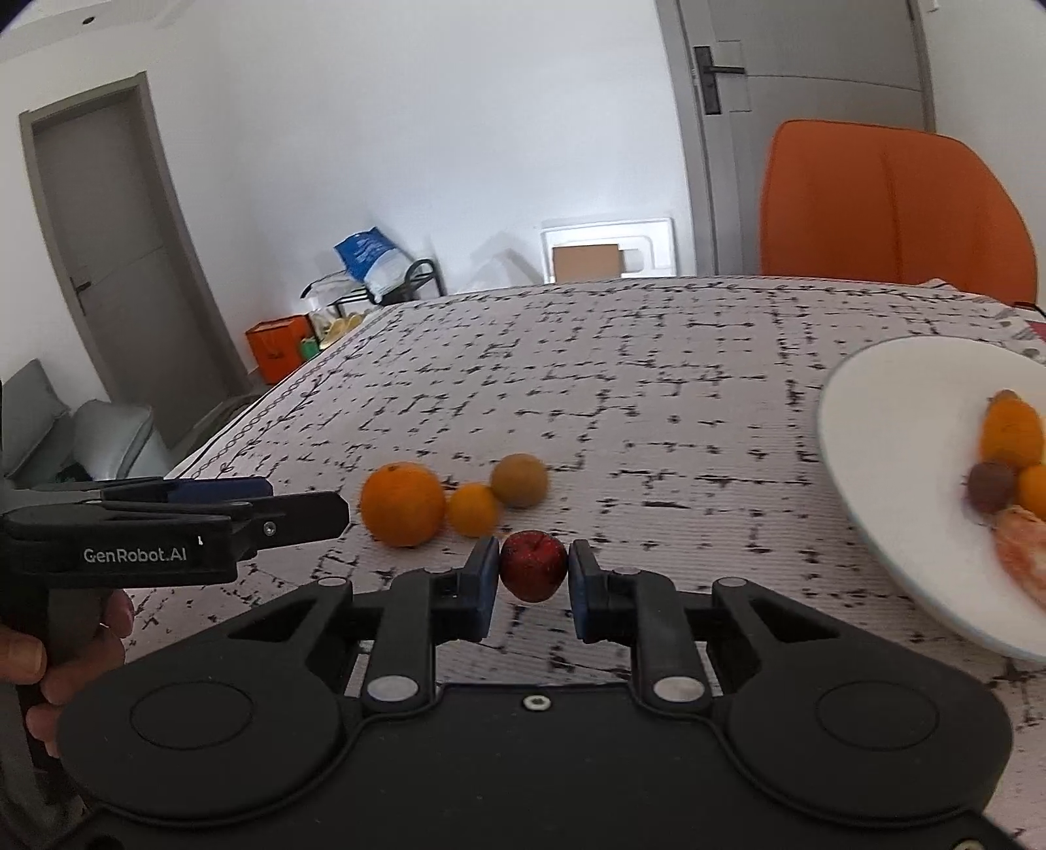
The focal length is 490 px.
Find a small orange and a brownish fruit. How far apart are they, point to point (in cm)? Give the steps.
Small orange: pixel (474, 509), depth ≈ 21.1 cm
Brownish fruit: pixel (520, 480), depth ≈ 22.0 cm
Offset in the image plane ≈ 2.3 cm
Depth offset = 22.0 − 21.1 = 0.9 cm
Total distance = √(offset in the image plane² + depth offset²) = √(2.3² + 0.9²) = 2.5 cm
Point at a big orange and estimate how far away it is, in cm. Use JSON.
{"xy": [402, 503], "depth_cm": 20.5}
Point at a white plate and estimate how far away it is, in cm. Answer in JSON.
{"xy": [876, 418], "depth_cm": 19.0}
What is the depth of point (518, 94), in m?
1.372
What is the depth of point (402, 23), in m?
1.273
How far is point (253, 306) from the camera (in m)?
2.323
